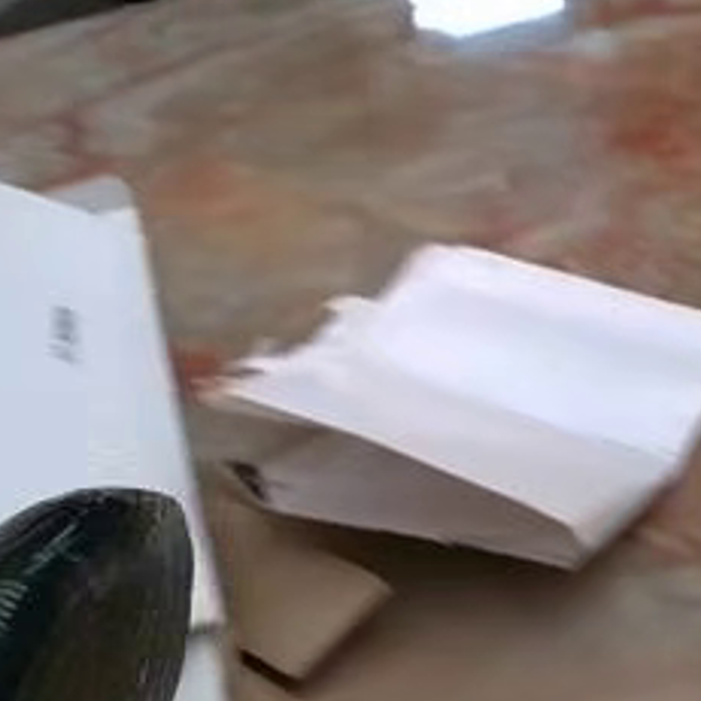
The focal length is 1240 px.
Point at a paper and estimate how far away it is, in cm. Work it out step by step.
Position in the image: (508, 408)
Endpoints: (255, 358), (696, 441)
Apparent span = √((696 - 255)² + (441 - 358)²) = 449 px
Physical span ≈ 10.4 cm
Distance = focal length × physical span / apparent span = 1240 × 10.4 / 449 = 28.7 cm
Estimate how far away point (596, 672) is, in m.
0.225
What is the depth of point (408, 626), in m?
0.246
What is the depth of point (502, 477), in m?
0.240
